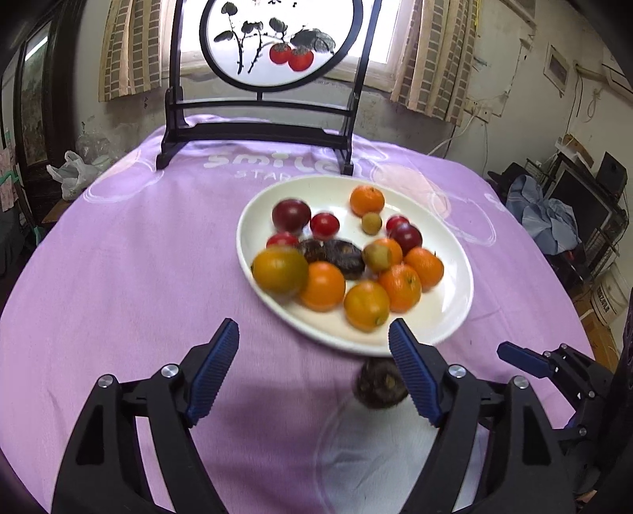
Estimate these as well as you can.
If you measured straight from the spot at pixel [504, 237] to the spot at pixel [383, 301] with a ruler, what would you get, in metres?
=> 0.363 m
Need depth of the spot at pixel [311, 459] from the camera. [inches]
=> 4.9 in
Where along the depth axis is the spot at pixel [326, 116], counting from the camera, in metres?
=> 0.924 m
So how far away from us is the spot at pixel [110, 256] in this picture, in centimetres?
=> 20.1 cm
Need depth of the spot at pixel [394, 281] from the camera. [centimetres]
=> 19.7 cm
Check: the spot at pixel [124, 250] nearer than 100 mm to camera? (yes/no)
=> no
